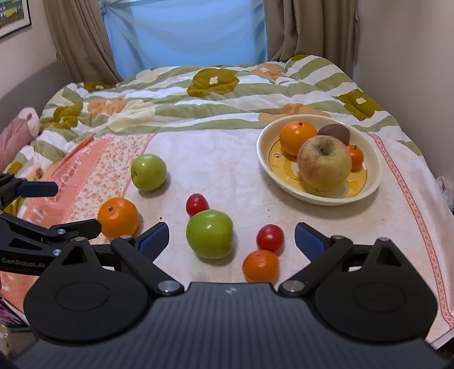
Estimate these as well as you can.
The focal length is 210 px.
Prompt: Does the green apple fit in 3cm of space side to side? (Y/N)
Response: N.

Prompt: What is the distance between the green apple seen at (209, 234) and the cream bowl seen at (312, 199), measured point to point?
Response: Around 12.2cm.

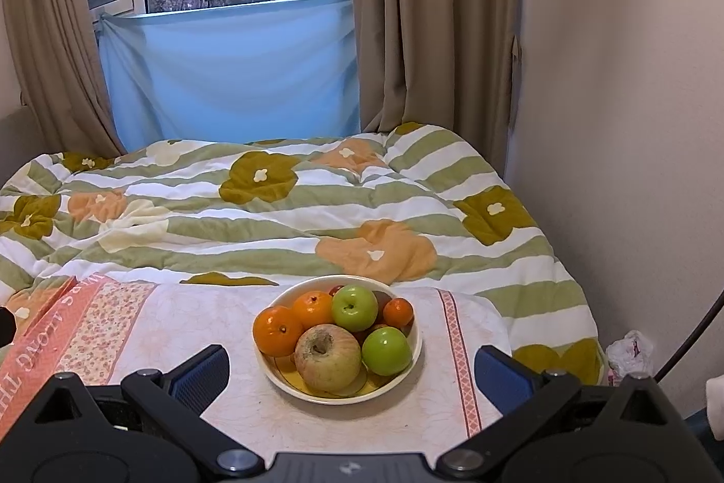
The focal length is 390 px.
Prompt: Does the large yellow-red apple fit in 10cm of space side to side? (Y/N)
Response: Y.

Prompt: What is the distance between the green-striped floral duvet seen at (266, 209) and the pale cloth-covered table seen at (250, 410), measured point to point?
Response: Around 70.6cm.

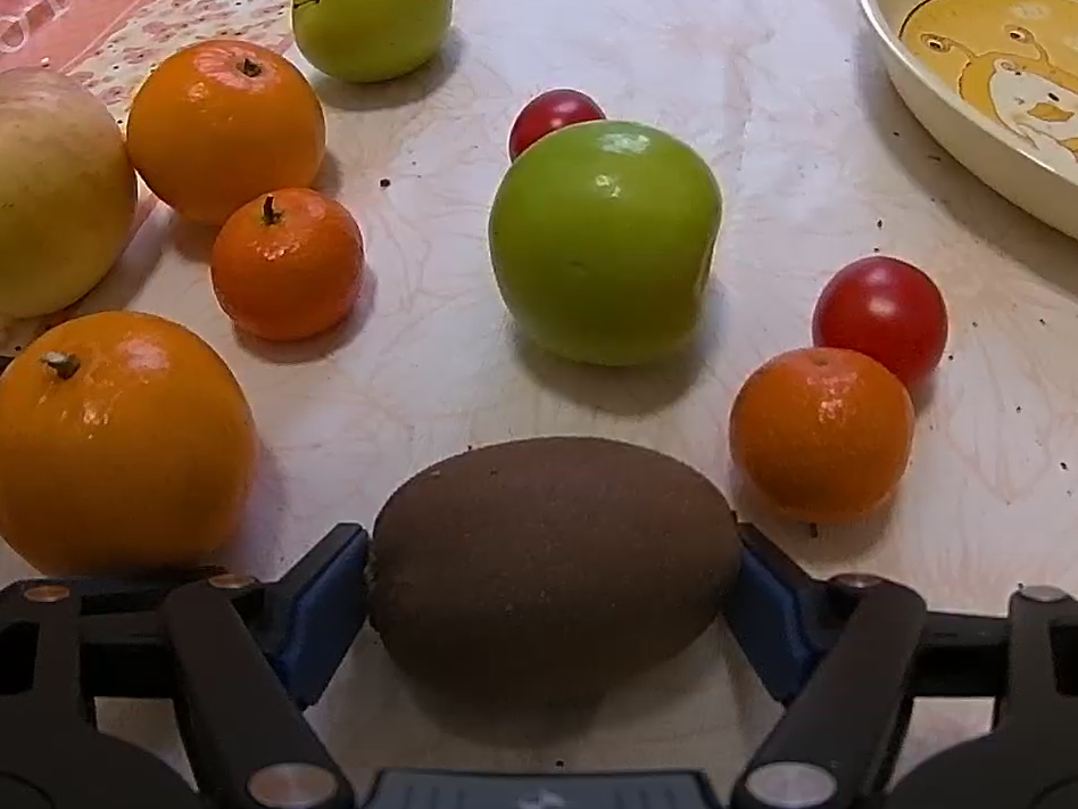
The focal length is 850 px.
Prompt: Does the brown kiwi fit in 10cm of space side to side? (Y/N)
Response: Y.

